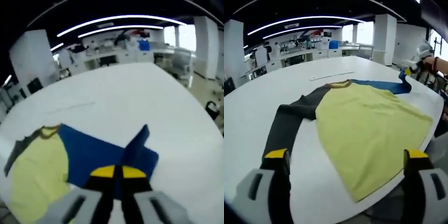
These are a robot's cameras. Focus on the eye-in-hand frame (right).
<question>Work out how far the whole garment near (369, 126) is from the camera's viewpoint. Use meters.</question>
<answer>Roughly 0.258 meters from the viewpoint.</answer>
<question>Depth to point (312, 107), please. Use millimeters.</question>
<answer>Roughly 313 millimeters.</answer>
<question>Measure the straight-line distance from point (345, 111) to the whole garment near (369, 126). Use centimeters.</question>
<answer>They're about 8.7 centimeters apart.</answer>
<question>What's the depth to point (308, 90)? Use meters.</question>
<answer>It's 0.431 meters away.</answer>
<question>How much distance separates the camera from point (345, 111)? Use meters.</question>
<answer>I'd say 0.306 meters.</answer>
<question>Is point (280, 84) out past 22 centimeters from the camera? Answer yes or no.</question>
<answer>yes</answer>
